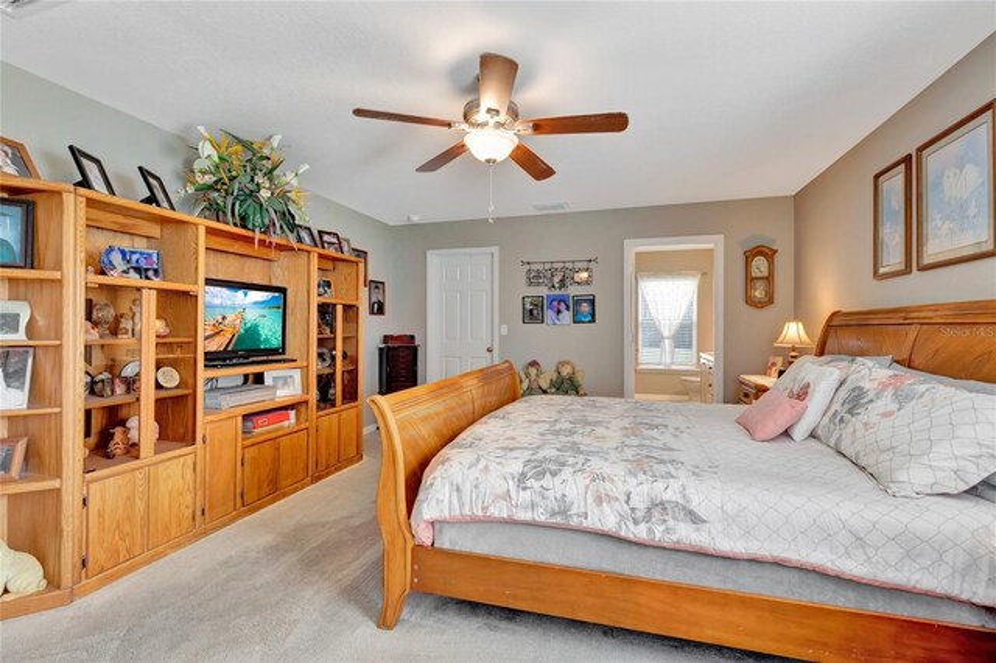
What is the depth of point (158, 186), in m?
2.602
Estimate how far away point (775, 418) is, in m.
2.061
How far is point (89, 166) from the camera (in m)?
2.279
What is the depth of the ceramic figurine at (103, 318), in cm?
226.8
